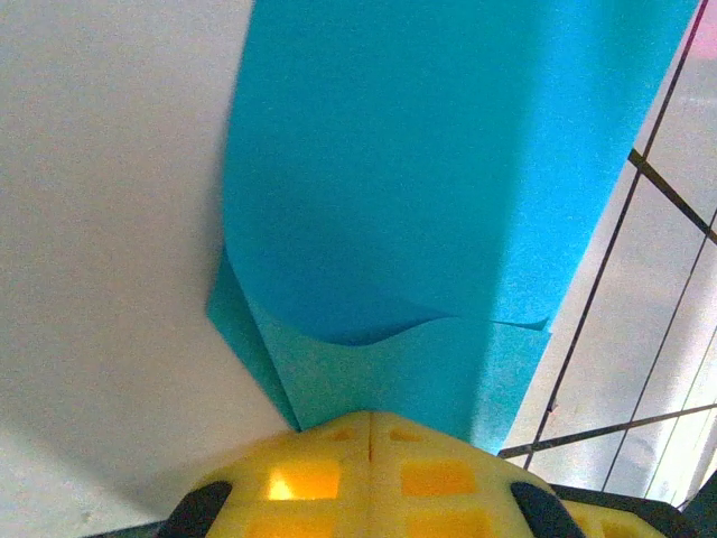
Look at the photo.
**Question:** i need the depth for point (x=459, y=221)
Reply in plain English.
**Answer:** The depth of point (x=459, y=221) is 9.2 cm.

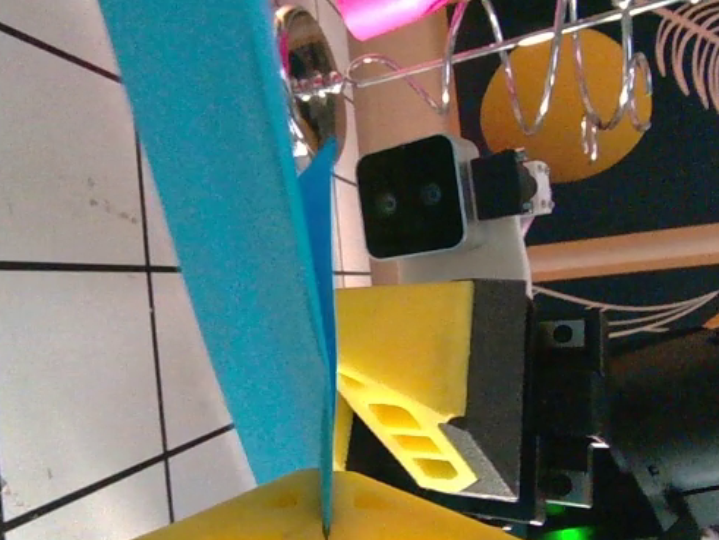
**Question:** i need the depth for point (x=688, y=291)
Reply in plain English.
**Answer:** The depth of point (x=688, y=291) is 64.4 cm.

